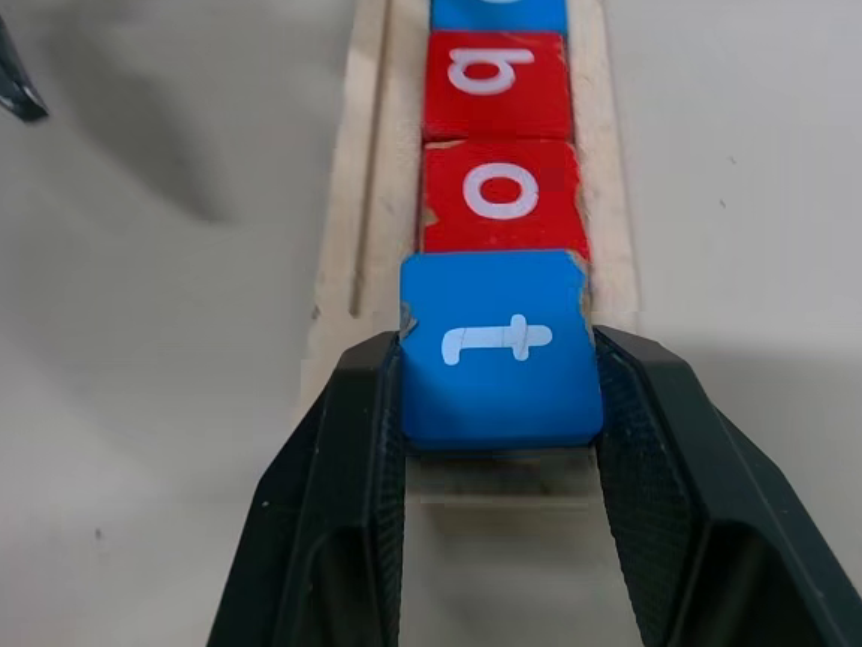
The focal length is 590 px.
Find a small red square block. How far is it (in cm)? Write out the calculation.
Location: (499, 86)
Opposite edges: (425, 86), (567, 86)
Span in the image = 567 - 425 = 142 px
Real span: about 3.1 cm
Distance = focal length * real span / span in the image = 590 * 3.1 / 142 = 12.9 cm
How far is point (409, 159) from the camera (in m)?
0.123
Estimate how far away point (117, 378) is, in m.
0.108
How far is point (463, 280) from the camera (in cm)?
9.4
